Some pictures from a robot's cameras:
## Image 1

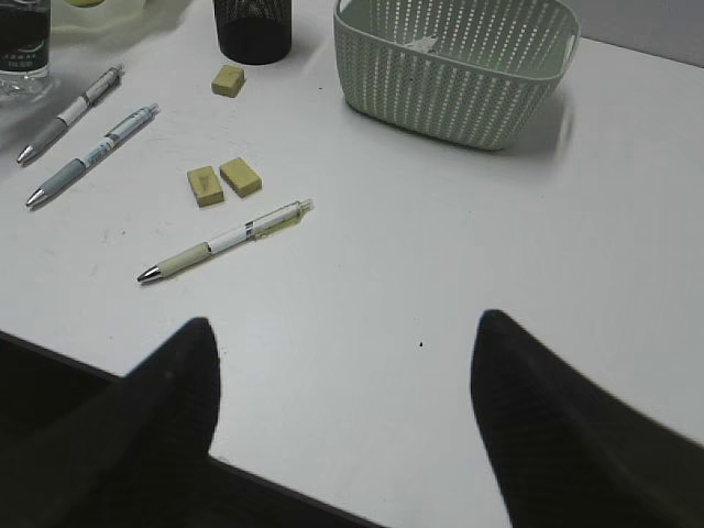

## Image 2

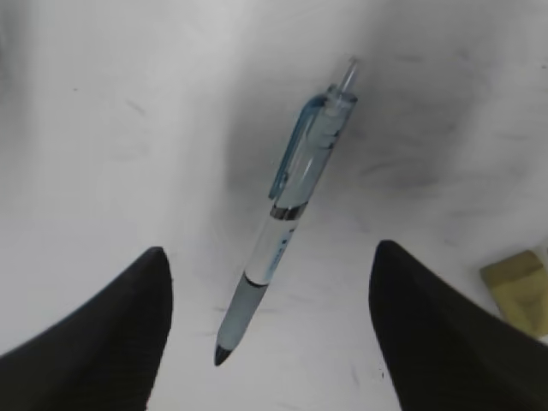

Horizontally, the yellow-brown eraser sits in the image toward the right.
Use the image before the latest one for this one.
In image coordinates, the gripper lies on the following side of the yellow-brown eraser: right.
